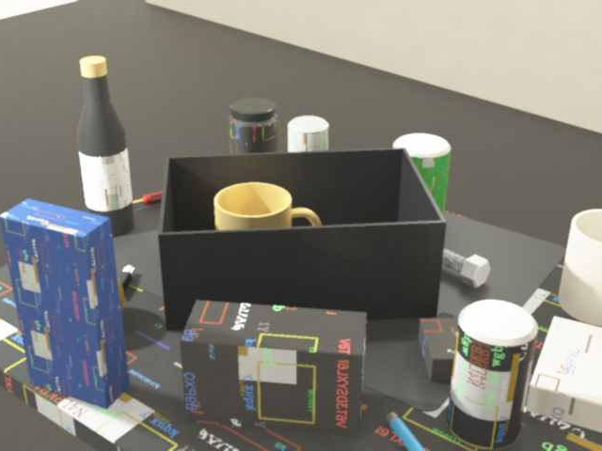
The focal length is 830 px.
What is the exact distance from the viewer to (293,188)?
104.9cm

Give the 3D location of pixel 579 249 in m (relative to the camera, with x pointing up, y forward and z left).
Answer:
(-0.026, 0.896, -0.299)

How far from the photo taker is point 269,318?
0.756m

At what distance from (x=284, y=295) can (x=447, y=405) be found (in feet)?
0.683

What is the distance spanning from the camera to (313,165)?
103.7 cm

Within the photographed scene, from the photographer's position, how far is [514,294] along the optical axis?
96.6 cm

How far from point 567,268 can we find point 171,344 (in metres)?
0.443

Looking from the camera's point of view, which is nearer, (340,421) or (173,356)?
(340,421)

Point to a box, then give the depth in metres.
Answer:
[274, 367], 0.727 metres

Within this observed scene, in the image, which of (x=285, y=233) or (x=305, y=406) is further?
(x=285, y=233)

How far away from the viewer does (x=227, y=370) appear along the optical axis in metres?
0.735

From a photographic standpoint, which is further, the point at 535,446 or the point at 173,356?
the point at 173,356

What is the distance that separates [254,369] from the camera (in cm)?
73.1

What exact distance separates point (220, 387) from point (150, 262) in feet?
1.042

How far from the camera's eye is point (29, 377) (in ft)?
2.666

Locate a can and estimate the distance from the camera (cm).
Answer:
[491, 374], 70.0 cm

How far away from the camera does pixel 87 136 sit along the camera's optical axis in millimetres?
1014

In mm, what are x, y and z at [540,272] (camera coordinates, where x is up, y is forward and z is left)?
(-56, 1011, -290)

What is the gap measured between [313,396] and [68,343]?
234mm
